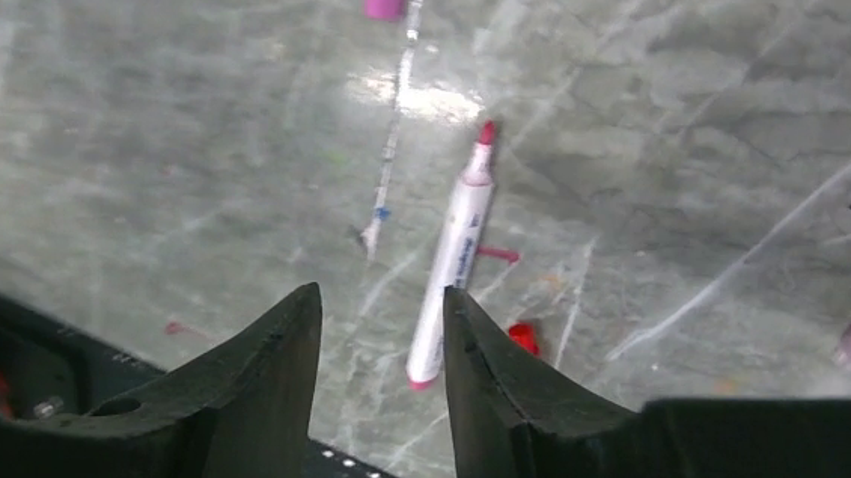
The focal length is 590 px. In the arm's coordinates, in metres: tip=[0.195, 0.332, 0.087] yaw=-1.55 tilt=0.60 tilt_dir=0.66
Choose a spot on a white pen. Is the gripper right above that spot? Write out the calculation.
White pen: pixel (467, 213)
Going straight down, the gripper lands at: (462, 209)
Offset right in the picture ~ 0.002 m
Offset up in the picture ~ -0.001 m
Picture right, in the arm's axes = (cos(yaw), sin(yaw)) = (cos(-1.55), sin(-1.55)) = (0.021, -1.000)
Picture up, in the arm's axes = (-sin(yaw), cos(yaw)) = (1.000, 0.021)
Move = offset right * picture right + offset up * picture up = 0.002 * (0.021, -1.000) + (-0.001) * (1.000, 0.021) = (-0.001, -0.002) m
Target = tip + move = (0.195, 0.332) + (-0.001, -0.002) = (0.194, 0.330) m
Length of the move = sqrt((-0.001)**2 + (-0.002)**2) = 0.002 m
Lined up (within 0.02 m)? 0.002 < 0.02, so yes
